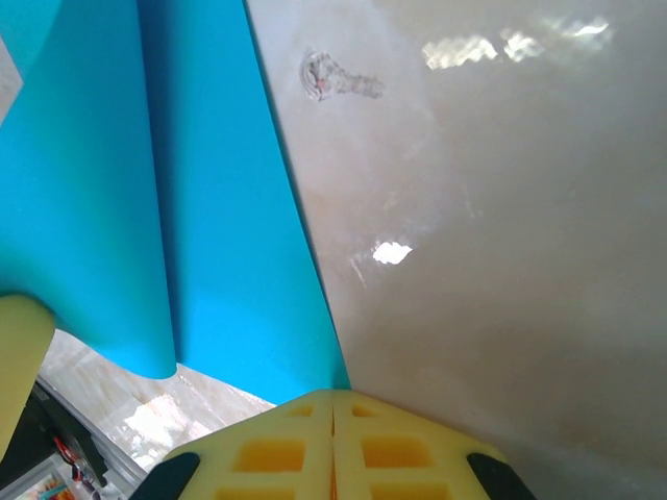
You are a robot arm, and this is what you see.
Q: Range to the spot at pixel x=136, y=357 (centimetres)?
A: 11.9 cm
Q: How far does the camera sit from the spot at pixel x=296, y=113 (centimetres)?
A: 6.5 cm
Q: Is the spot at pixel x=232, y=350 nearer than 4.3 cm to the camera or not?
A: nope
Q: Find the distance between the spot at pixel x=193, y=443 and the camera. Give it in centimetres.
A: 6.7 cm
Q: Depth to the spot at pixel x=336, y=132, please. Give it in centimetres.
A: 6.2 cm
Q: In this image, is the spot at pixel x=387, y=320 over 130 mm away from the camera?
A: nope
